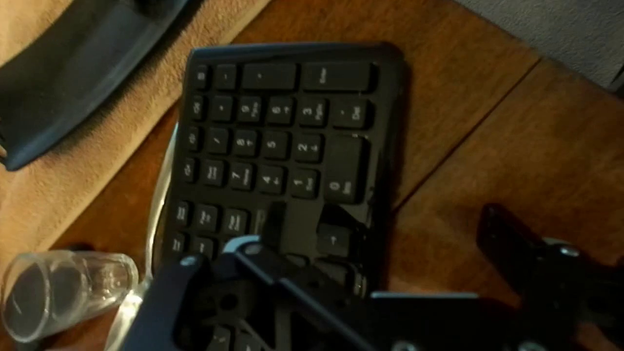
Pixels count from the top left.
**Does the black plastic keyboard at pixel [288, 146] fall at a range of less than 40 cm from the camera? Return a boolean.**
True

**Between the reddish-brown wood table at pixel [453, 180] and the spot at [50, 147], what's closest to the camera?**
The reddish-brown wood table at pixel [453, 180]

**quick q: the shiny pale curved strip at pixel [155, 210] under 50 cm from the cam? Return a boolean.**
True

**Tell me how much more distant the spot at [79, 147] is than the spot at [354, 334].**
Approximately 21.5 cm

